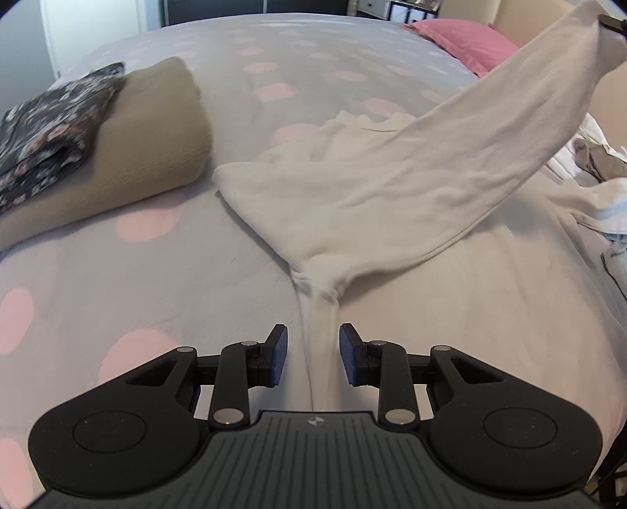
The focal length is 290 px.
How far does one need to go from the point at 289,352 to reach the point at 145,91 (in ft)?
1.152

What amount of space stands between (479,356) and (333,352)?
0.114 metres

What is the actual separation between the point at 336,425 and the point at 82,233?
0.946 ft

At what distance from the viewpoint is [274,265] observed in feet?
0.737

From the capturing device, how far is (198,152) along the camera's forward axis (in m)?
0.232

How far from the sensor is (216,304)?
0.202 m

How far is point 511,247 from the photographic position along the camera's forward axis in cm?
25.7

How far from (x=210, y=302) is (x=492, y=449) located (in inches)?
7.68

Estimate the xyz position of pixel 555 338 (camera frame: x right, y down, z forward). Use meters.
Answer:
(0.229, 0.072, 0.204)

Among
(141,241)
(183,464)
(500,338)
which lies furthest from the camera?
(141,241)

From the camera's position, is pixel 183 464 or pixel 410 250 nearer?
pixel 183 464

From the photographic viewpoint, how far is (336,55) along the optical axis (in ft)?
1.926

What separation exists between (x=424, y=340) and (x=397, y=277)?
0.180 ft

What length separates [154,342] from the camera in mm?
180

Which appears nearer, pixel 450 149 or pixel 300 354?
pixel 300 354

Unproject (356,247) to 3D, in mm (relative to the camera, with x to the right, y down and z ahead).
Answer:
(32, -12, 228)

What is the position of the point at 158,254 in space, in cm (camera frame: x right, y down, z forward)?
(-13.0, -0.7, 21.8)

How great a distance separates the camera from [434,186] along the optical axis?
0.861ft

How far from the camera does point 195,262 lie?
21.8 centimetres

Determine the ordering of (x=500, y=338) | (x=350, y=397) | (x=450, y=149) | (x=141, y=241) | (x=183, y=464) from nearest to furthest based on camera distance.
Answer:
(x=183, y=464), (x=350, y=397), (x=500, y=338), (x=141, y=241), (x=450, y=149)

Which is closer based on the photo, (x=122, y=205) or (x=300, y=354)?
(x=300, y=354)

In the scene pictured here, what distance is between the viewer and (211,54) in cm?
54.5

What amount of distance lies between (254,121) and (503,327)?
363 millimetres
